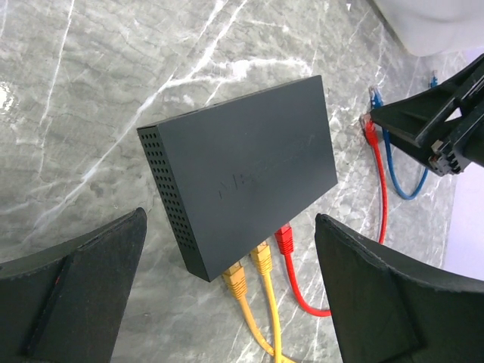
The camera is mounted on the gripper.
The matte black box: how wide?
1) 9.7 centimeters 2) 15.5 centimeters
1
Distance of the matte black box from the lens?
1) 19.1 centimeters 2) 5.5 centimeters 3) 10.2 centimeters
1
